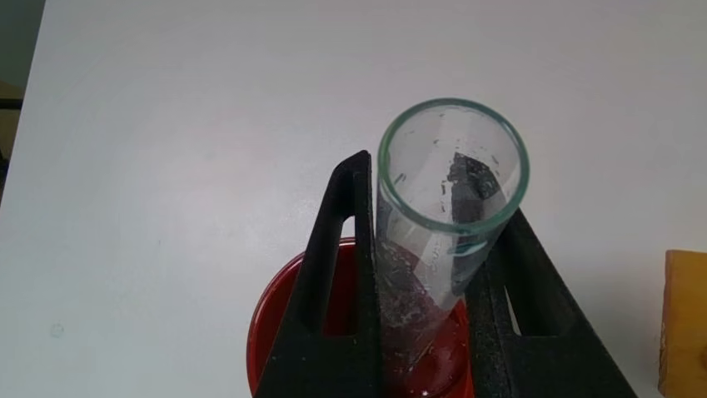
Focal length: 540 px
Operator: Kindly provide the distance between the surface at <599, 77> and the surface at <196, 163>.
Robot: 22.9 cm
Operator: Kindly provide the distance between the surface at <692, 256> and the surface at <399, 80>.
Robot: 16.6 cm
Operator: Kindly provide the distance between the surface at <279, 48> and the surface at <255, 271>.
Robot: 13.1 cm
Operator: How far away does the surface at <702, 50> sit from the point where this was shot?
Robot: 25.2 cm
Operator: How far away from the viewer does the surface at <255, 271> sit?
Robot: 30.1 cm
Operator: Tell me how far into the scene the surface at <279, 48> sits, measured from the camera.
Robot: 31.9 cm
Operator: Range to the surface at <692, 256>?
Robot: 23.1 cm
